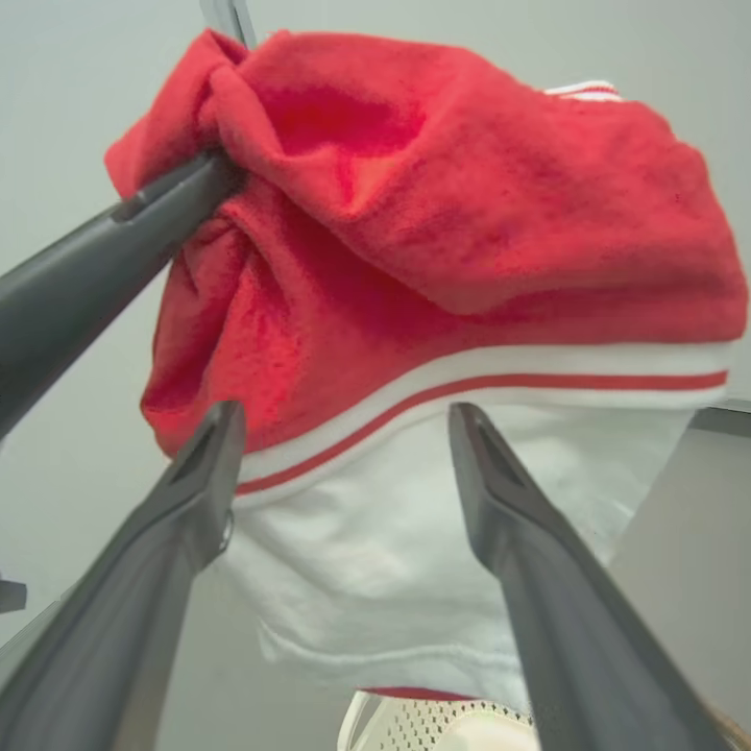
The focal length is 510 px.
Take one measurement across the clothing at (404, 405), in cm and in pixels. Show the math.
True size: about 17.1 cm
Opposite edges: (370, 686), (449, 47)
Apparent size = sqrt((449 - 370)^2 + (686 - 47)^2) = 644 px
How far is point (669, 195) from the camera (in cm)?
10.5
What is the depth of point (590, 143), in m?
0.105
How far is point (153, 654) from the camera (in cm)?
6.6
